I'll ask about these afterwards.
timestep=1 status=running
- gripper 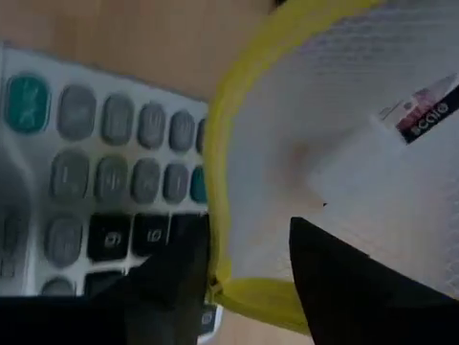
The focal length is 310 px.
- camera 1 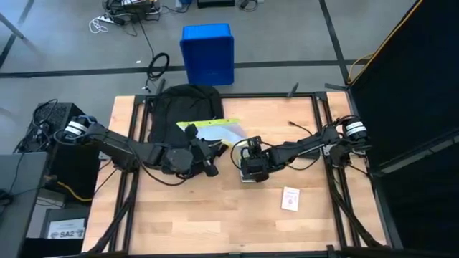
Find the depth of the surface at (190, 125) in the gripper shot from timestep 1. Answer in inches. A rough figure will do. 5
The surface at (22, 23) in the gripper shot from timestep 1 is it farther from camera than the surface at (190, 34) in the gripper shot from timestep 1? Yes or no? no
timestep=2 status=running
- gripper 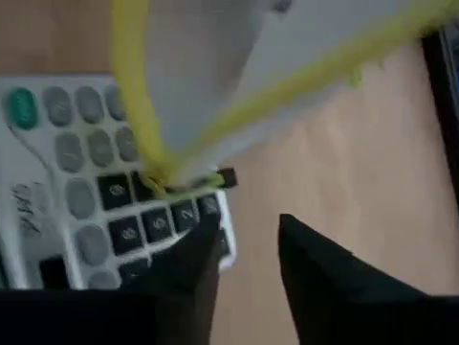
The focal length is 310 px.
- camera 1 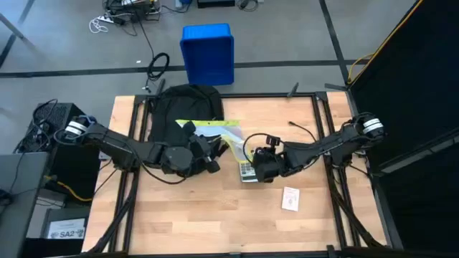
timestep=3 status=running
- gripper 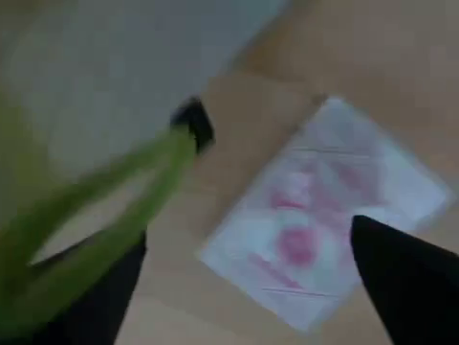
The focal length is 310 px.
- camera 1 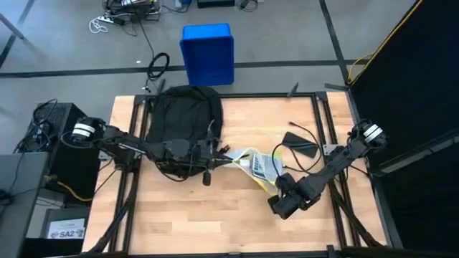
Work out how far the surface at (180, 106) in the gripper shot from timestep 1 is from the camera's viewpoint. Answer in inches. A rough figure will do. 5
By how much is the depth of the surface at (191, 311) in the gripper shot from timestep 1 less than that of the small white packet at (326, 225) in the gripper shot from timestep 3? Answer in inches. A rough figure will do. 3
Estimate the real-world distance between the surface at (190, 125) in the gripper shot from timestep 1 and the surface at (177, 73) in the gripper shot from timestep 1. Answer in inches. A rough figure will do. 1
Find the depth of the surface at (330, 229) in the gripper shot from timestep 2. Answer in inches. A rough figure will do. 10
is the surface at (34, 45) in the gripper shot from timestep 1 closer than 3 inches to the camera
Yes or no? no
